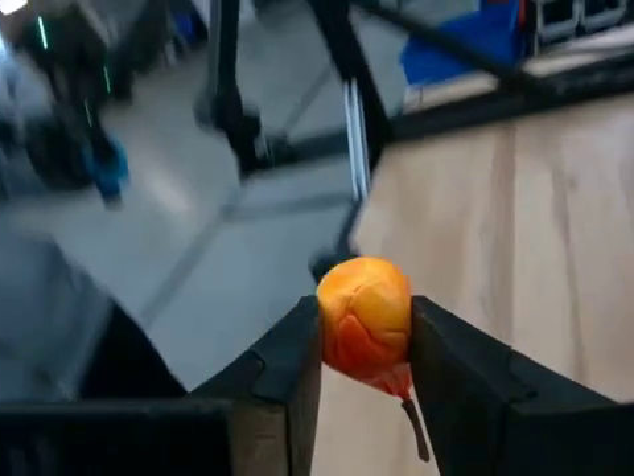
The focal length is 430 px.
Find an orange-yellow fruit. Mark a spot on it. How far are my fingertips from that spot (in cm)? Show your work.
Where the fingertips would meet: pixel (361, 314), depth ~ 10.9 cm
Orange-yellow fruit: pixel (363, 291), depth ~ 10.0 cm
Ahead = object depth - fingertip depth = 10.0 - 10.9 = -0.9 cm
Right of the fingertips ~ 0.0 cm
Down from the fingertips ~ -0.7 cm
Distance = sqrt(ahead**2 + right**2 + down**2) = sqrt((-0.9)**2 + 0.0**2 + (-0.7)**2) = 1.1 cm
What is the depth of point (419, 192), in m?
0.530
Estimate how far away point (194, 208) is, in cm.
311.5
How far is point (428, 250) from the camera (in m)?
0.447
